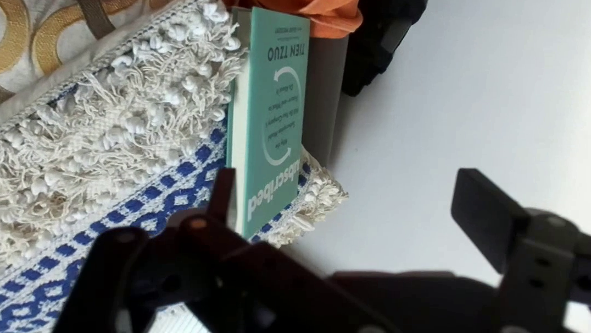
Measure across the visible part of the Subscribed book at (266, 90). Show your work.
True size: about 23.8 cm
Edge pixels: (258, 231), (271, 11)
Size in pixels = sqrt((271 - 258)^2 + (231 - 11)^2) = 220 px
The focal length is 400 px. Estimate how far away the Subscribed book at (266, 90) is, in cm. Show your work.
Depth = focal length * true size / size in pixels = 400 * 23.8 / 220 = 43.3 cm
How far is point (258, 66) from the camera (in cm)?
39.6
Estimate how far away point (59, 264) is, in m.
0.414
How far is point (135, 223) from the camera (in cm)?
42.0
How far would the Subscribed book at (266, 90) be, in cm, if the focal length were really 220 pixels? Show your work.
Depth = focal length * true size / size in pixels = 220 * 23.8 / 220 = 23.8 cm
